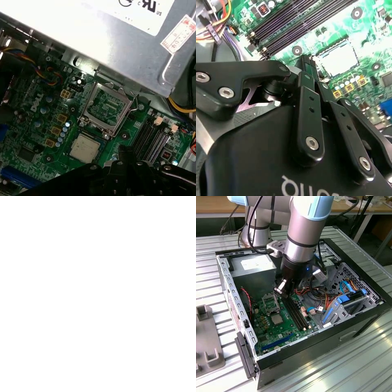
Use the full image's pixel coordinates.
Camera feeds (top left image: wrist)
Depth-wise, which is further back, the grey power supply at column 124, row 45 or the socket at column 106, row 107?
The socket is deeper.
